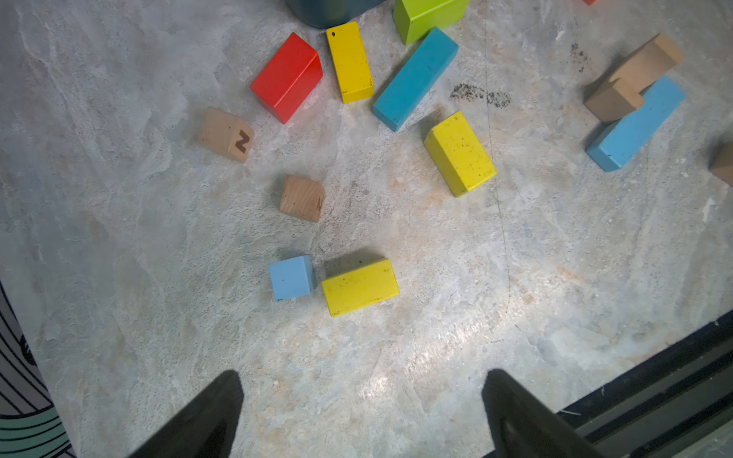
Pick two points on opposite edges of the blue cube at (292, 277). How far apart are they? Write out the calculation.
Real size ≈ 2.9 cm
Edges: (289, 259), (296, 297)
Size in the image = √((296 - 289)² + (297 - 259)²) = 39 px
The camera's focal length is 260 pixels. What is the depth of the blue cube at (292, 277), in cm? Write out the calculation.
Depth = focal length · real size / size in the image = 260 · 2.9 / 39 = 19.3 cm
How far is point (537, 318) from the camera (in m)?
0.231
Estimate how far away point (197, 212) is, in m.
0.238
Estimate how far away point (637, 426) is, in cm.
22.3
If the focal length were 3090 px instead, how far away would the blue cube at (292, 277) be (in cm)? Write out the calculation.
Depth = focal length · real size / size in the image = 3090 · 2.9 / 39 = 229.8 cm
